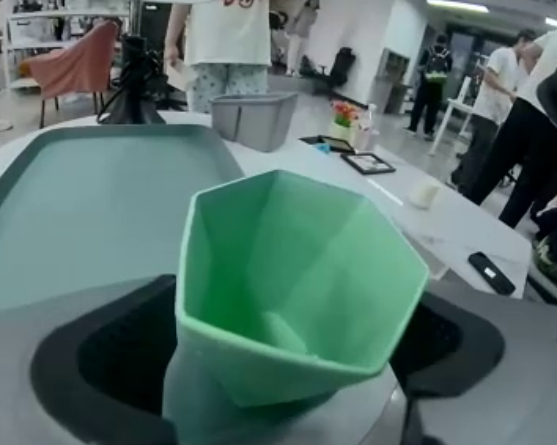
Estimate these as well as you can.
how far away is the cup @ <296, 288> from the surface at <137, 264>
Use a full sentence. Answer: The 3D distance between the surface at <137, 264> and the cup @ <296, 288> comes to 10.2 cm.
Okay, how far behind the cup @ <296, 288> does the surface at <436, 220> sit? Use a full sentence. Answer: Subtracting the depth of the cup @ <296, 288> from that of the surface at <436, 220> gives 55.8 cm.
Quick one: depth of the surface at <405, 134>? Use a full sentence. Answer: The camera's distance to the surface at <405, 134> comes out to 320.8 cm.
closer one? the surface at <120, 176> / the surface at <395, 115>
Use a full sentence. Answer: For the surface at <120, 176> versus the surface at <395, 115>, closer to the camera is the surface at <120, 176>.
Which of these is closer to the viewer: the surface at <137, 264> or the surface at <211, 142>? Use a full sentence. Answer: Of the surface at <137, 264> and the surface at <211, 142>, the lower depth value goes to the surface at <137, 264>.
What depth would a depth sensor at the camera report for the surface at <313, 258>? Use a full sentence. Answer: From the lens, the surface at <313, 258> is about 11.9 cm away.
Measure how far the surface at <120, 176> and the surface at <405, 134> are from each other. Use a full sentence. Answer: Measured point to point, the surface at <120, 176> and the surface at <405, 134> are 387.8 cm apart.
